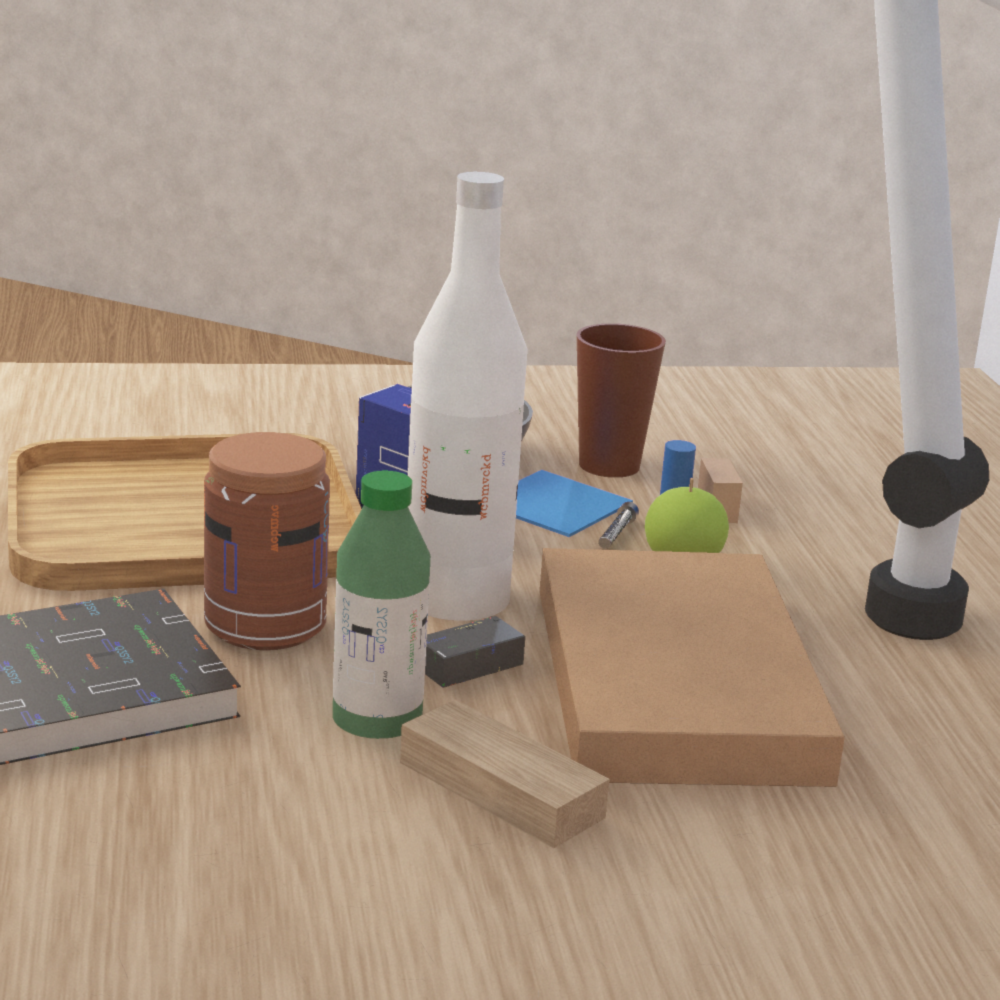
(1) What is the depth value of the box @ (684, 670)? A rough figure will do.
Solution: 1177 mm.
(2) Length of the straight line joining the surface at (512, 830) and the bottle @ (381, 613)? A rough figure will do.
Solution: 150 mm.
(3) Identify the one closer to the camera: the bolt @ (619, 523) or the surface at (253, 852).
Solution: The surface at (253, 852).
